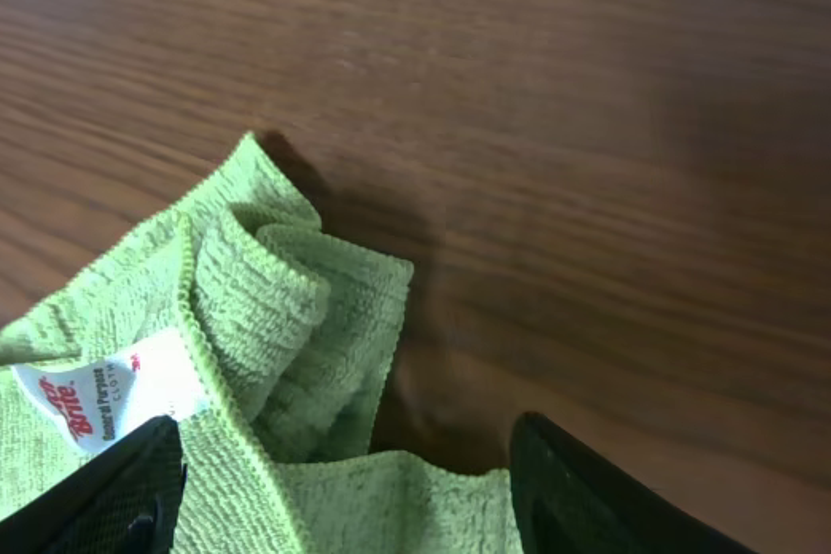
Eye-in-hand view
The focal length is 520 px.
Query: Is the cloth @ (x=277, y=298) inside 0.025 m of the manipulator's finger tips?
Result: no
